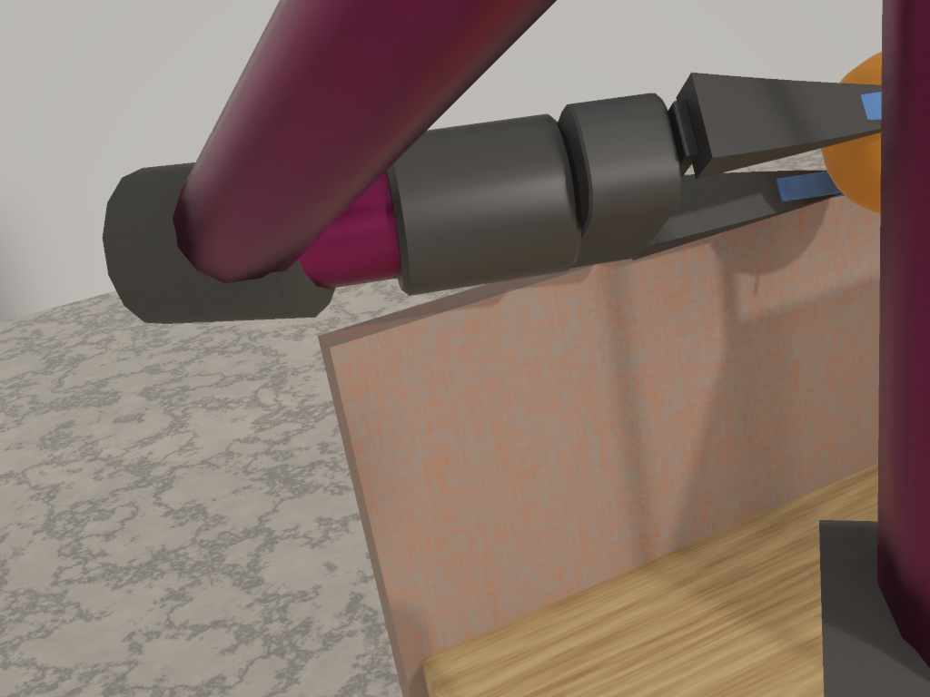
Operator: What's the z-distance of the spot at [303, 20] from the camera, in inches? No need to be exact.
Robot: Roughly 10 inches.
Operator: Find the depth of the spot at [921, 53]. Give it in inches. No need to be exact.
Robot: Roughly 5 inches.
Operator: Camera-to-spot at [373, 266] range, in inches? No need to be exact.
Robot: Roughly 17 inches.
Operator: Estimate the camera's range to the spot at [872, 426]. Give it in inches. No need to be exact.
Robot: Roughly 25 inches.
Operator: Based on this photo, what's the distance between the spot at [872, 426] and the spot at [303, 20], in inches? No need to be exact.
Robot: Roughly 20 inches.
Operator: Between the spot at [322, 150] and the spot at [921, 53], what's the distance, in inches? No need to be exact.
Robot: Roughly 7 inches.
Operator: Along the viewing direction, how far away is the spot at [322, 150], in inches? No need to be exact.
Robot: Roughly 11 inches.
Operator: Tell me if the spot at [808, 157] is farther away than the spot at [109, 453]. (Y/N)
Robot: Y.
